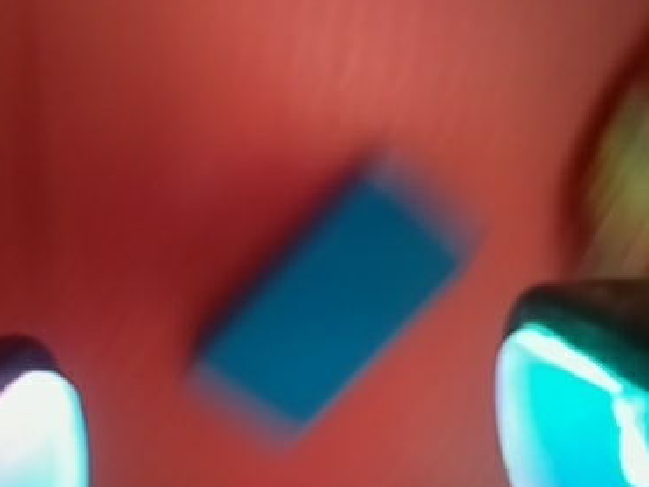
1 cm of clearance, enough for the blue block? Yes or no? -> No.
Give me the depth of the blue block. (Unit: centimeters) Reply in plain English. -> It's roughly 12.6 cm from the lens.
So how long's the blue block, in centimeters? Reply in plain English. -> around 5.7 cm
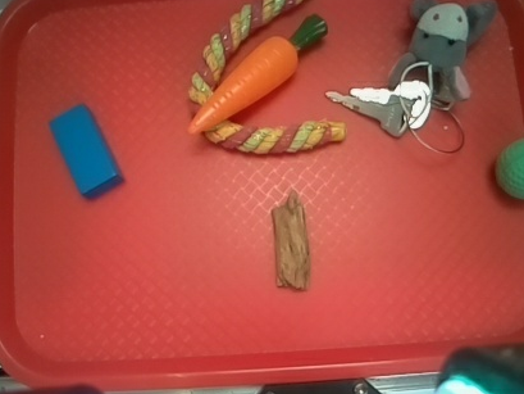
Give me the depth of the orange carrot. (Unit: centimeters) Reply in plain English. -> It's roughly 27.5 cm from the lens.
